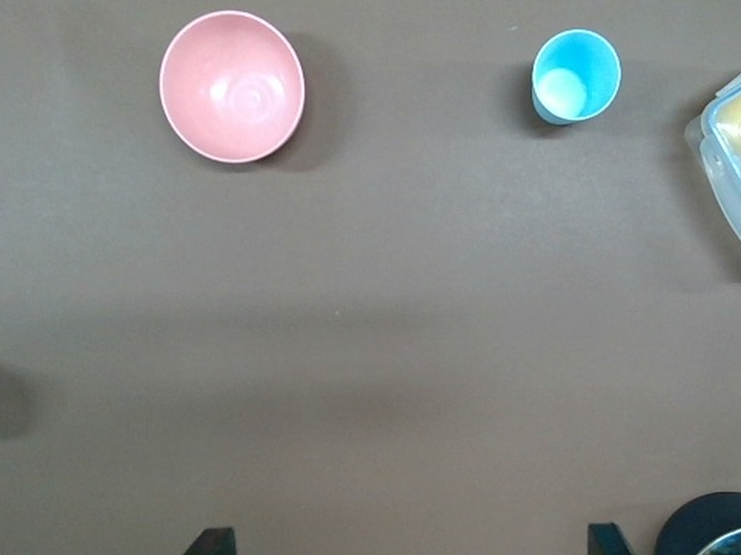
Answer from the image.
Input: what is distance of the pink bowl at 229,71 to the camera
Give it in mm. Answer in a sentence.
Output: The z-distance from the camera to the pink bowl at 229,71 is 574 mm.
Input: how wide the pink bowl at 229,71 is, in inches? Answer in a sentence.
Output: For the pink bowl at 229,71, the width is 5.2 in.
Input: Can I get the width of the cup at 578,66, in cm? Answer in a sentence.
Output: The width across the cup at 578,66 works out to 8.3 cm.
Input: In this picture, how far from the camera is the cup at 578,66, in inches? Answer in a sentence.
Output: The cup at 578,66 has a depth from the camera of 22.4 in.
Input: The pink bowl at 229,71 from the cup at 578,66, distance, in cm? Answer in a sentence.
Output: As the crow flies, the pink bowl at 229,71 to the cup at 578,66 is 33.8 cm.
